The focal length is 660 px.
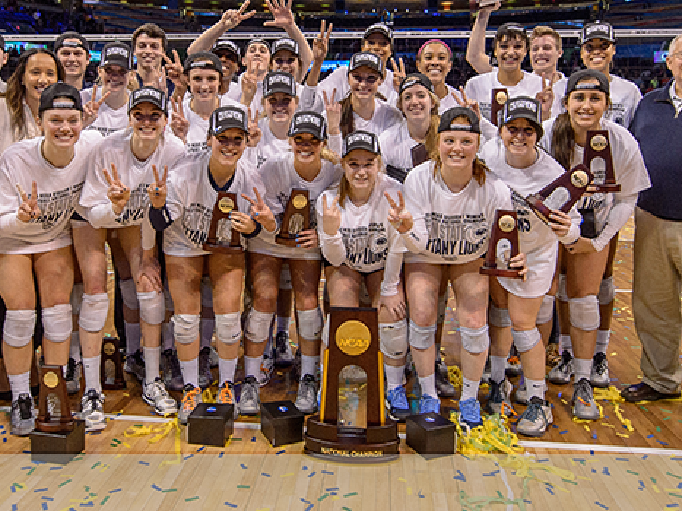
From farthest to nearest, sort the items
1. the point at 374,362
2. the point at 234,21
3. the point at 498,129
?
the point at 234,21 > the point at 498,129 > the point at 374,362

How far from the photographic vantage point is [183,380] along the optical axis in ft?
12.2

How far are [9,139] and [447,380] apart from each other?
9.31ft

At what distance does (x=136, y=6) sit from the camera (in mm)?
24253

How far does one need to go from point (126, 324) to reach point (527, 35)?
129 inches

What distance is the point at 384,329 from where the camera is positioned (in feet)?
11.0

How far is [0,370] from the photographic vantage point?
359 centimetres

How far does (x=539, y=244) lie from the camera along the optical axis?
330cm

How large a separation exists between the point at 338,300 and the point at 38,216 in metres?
1.53

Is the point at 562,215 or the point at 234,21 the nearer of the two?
the point at 562,215

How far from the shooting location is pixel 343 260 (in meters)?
3.41

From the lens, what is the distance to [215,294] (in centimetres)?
341

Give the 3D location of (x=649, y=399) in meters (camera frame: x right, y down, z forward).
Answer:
(1.73, 0.81, 3.79)

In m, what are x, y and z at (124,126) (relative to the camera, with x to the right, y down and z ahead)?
(-1.34, -0.80, 3.99)

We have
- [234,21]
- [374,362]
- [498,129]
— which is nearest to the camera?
[374,362]

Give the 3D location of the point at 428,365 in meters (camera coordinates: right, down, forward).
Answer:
(0.45, 0.57, 3.39)

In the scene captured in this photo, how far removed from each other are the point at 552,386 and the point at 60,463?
9.07 ft

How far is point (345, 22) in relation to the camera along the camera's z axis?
84.7 ft

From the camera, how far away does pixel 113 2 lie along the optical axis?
79.6ft

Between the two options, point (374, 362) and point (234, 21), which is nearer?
point (374, 362)

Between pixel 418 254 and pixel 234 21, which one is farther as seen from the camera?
pixel 234 21

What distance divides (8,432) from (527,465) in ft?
8.25

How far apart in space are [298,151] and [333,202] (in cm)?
35
